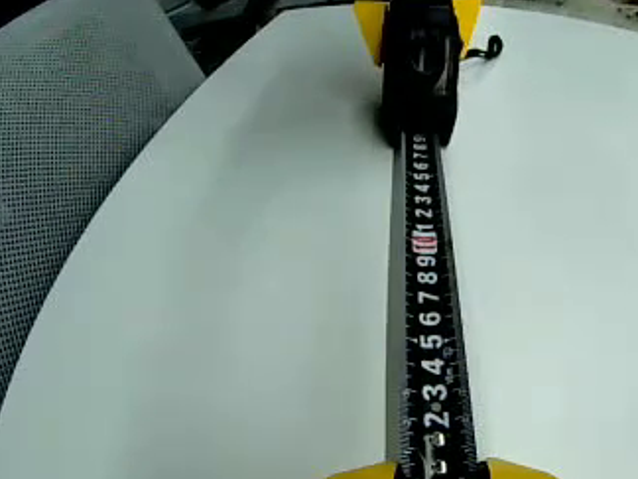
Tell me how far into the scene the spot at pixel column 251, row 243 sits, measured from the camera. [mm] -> 216 mm from the camera.
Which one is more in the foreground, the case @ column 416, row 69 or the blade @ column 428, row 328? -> The blade sits closer.
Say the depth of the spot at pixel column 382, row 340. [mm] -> It's roughly 164 mm from the lens.
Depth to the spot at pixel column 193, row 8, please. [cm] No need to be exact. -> Around 118 cm.
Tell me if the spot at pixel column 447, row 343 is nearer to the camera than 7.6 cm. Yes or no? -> no
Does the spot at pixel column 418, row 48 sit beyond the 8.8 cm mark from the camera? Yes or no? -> yes
